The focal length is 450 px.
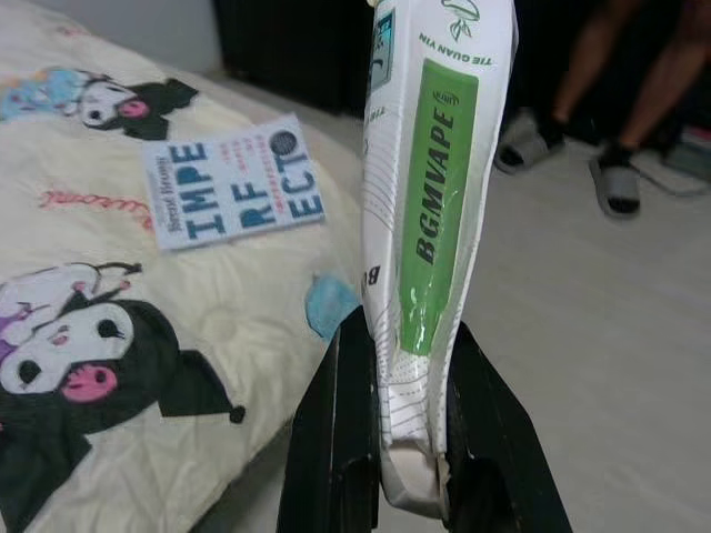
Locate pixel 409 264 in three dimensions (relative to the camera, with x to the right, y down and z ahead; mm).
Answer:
(11, 1, 90)

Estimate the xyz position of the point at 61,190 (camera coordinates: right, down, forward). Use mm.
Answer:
(-346, -84, 526)

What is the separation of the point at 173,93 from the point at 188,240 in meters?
0.31

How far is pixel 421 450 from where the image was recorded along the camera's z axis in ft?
0.23

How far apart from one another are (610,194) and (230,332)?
3.456 ft

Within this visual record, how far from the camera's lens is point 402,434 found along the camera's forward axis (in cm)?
7.1

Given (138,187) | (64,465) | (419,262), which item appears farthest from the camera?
(138,187)

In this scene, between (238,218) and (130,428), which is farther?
(238,218)

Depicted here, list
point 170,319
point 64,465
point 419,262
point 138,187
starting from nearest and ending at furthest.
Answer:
point 419,262
point 64,465
point 170,319
point 138,187

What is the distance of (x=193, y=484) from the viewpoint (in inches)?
15.55

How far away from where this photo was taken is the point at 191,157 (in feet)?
1.75

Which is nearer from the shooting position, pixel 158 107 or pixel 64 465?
pixel 64 465

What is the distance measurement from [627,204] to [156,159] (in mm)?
1091

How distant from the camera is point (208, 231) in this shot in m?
0.50

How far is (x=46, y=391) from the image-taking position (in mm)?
365

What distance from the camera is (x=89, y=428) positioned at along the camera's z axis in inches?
14.25

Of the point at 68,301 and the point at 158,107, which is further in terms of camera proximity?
the point at 158,107

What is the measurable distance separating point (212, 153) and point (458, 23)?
48.2cm

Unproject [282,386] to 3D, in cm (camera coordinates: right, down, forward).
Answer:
(-7.7, 13.0, 46.9)

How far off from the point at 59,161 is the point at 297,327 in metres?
0.37

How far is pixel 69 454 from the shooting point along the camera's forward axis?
350mm

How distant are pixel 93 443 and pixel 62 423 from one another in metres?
0.03

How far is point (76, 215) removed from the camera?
1.642 feet
